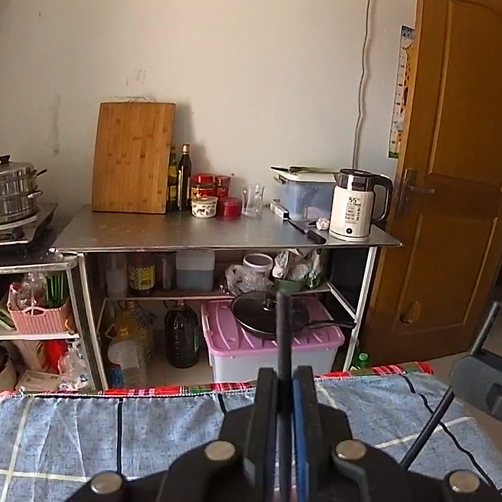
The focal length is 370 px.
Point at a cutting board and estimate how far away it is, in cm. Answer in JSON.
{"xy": [133, 135], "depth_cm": 125.5}
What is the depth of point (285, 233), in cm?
130.5
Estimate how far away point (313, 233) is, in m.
1.27
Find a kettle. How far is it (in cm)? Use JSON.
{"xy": [352, 211], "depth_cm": 122.1}
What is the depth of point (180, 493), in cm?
6.5
